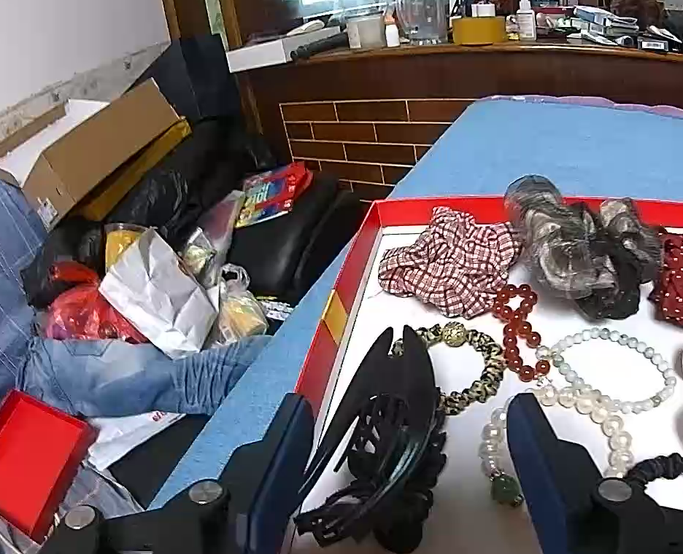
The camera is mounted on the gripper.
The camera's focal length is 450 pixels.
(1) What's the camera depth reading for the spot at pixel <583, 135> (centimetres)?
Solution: 48.3 centimetres
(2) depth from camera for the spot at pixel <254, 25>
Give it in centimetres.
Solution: 111.6 centimetres
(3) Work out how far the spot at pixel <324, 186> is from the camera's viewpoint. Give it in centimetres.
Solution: 104.9 centimetres
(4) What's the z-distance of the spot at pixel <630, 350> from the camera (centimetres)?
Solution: 19.9 centimetres
